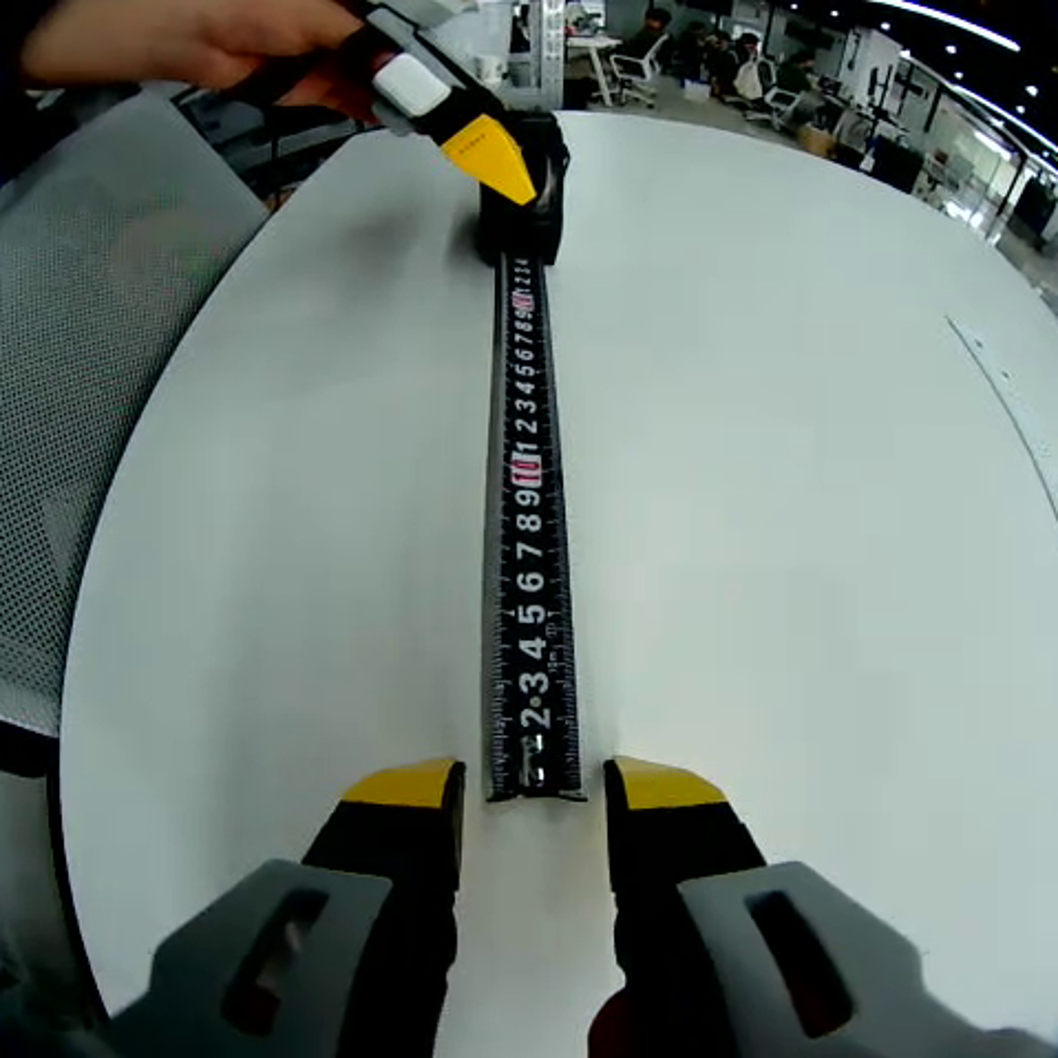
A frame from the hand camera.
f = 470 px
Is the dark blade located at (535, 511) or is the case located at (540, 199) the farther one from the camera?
Looks like the case.
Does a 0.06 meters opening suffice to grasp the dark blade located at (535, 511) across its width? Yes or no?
yes
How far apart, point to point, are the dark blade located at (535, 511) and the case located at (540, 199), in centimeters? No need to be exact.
Estimated: 18 centimeters.
